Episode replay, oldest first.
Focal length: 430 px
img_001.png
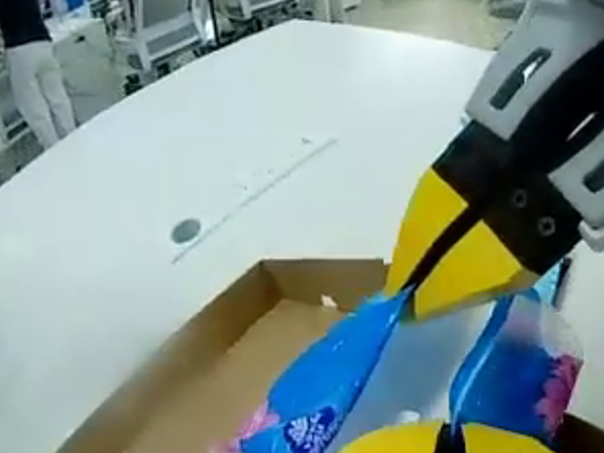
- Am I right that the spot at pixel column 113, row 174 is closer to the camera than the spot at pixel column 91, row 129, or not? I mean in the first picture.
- yes
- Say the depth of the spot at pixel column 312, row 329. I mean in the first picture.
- About 321 mm from the camera.
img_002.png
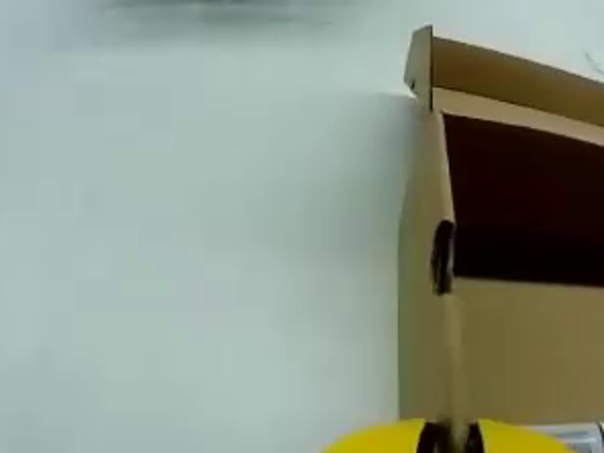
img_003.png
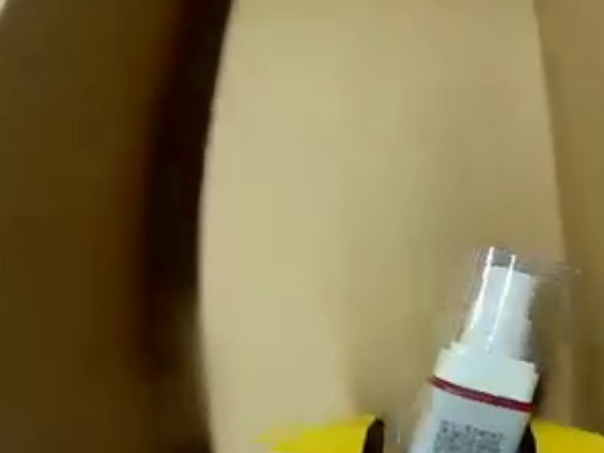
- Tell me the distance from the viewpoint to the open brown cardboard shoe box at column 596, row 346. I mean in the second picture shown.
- Looks like 189 mm.
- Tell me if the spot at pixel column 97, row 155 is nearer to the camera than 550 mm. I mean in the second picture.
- yes
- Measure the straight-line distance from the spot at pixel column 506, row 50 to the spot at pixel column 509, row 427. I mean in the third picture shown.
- About 133 mm, straight-line.
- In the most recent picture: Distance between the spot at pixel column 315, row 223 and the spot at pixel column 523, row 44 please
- About 105 mm, straight-line.
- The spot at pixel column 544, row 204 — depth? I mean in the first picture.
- The camera is 110 mm from the spot at pixel column 544, row 204.
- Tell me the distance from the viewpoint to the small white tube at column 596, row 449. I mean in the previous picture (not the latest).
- About 135 mm from the camera.
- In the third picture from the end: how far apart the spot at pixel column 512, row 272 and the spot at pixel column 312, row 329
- It's about 225 mm.
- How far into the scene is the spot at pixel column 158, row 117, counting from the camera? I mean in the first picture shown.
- Its depth is about 803 mm.
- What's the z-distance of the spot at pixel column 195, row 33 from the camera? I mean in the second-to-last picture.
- Looks like 402 mm.
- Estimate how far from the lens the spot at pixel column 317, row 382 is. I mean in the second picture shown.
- Depth: 196 mm.
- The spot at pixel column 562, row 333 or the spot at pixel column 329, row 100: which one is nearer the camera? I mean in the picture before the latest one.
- The spot at pixel column 562, row 333, by the look of it.
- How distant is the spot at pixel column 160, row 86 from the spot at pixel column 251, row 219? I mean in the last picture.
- Close to 63 mm.
